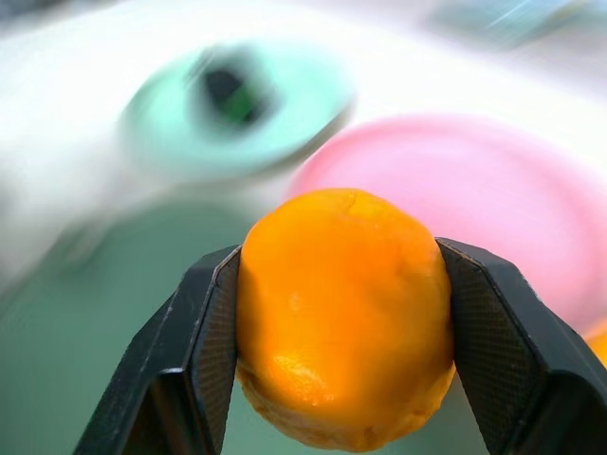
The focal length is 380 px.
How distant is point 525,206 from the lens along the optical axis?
242mm

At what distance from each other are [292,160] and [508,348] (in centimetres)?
24.2

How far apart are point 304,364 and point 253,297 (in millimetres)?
18

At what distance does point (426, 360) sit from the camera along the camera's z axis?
77 mm

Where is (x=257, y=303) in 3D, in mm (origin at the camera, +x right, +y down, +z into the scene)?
(-9, 17, 81)

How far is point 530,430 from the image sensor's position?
61 mm

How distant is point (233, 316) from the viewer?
82mm

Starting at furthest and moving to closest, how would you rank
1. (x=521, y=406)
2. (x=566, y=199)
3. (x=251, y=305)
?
(x=566, y=199)
(x=251, y=305)
(x=521, y=406)

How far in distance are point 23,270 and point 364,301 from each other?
278mm

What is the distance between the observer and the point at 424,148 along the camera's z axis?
0.284m

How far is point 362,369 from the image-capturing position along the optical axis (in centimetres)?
7.2

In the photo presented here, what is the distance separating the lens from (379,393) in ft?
0.238

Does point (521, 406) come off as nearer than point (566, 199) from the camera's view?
Yes

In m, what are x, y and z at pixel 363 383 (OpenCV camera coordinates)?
(0.013, 0.030, 0.072)

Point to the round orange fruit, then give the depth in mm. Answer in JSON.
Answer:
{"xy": [343, 318], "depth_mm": 75}

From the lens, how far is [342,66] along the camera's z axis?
0.382 meters

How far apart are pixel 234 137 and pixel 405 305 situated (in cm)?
27.6

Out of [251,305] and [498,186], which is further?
[498,186]
